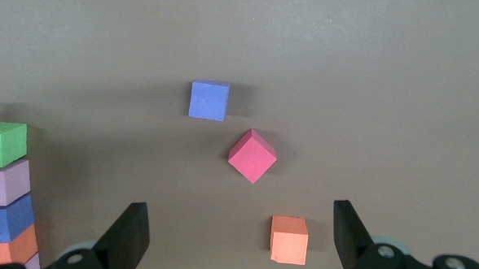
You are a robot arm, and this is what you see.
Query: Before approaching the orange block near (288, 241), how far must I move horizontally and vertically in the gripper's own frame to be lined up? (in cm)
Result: right by 6.0 centimeters and down by 25.2 centimeters
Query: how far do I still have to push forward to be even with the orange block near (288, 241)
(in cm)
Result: 36.4 centimeters
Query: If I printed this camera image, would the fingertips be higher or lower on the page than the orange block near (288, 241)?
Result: higher
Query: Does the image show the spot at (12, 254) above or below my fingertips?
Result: below
